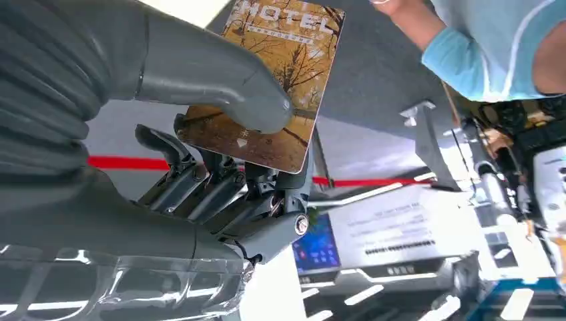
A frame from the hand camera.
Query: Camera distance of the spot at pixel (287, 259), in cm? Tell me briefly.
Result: I'd say 324.8 centimeters.
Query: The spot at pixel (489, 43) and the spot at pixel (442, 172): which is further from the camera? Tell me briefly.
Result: The farther one is the spot at pixel (442, 172).
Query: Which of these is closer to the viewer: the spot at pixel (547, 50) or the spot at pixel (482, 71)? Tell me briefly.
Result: Should be the spot at pixel (547, 50).
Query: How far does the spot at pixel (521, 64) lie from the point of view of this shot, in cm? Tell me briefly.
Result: 52.2 centimeters, roughly.
